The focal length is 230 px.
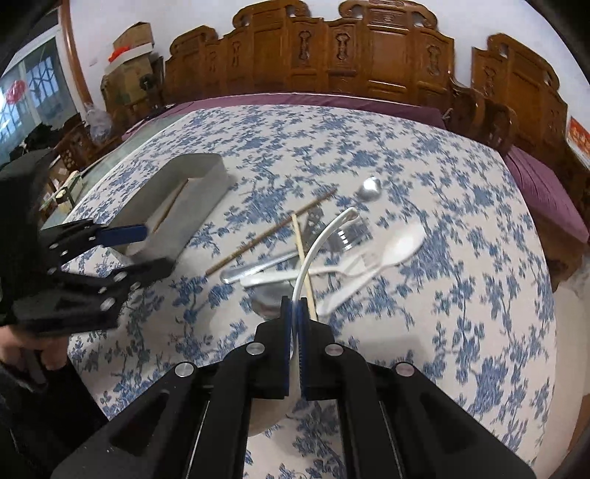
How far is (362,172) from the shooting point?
1.110ft

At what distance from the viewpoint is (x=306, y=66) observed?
96.9 centimetres

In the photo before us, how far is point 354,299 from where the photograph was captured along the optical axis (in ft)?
0.70

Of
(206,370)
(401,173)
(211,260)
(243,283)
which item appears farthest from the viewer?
(401,173)

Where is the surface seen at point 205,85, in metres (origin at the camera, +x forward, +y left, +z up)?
(1.270, 0.650, 1.214)

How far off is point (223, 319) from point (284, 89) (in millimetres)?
1349

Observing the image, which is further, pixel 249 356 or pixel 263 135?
pixel 263 135

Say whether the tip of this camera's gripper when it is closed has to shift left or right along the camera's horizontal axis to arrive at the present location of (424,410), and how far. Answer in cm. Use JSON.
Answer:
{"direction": "right", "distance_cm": 3.7}

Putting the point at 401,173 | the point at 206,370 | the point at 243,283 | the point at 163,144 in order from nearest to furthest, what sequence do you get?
the point at 206,370 → the point at 243,283 → the point at 401,173 → the point at 163,144

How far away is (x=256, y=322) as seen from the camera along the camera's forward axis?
0.21m

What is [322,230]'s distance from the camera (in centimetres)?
27.3

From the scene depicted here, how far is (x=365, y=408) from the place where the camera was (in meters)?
0.05

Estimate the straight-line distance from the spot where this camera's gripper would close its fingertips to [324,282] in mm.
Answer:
105

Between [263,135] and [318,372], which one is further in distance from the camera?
[263,135]

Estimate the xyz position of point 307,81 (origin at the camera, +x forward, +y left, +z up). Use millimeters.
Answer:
(1027, -77, 940)

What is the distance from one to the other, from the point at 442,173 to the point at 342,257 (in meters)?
0.27

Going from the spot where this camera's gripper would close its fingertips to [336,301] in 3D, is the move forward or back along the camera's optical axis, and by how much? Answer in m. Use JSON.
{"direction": "forward", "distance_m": 0.081}

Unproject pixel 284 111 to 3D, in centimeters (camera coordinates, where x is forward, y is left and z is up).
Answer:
(55.9, 2.7, 39.0)

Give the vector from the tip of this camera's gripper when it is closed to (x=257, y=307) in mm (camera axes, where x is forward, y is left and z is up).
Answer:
(90, 36, -21)

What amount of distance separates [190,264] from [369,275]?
211 mm

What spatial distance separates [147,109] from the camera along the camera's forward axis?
133.8cm

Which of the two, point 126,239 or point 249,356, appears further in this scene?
point 126,239

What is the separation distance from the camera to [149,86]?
1.17 meters

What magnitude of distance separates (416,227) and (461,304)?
0.10 metres

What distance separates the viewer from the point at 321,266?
242mm

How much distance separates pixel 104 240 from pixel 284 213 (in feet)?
0.72

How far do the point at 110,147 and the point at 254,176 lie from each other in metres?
1.84
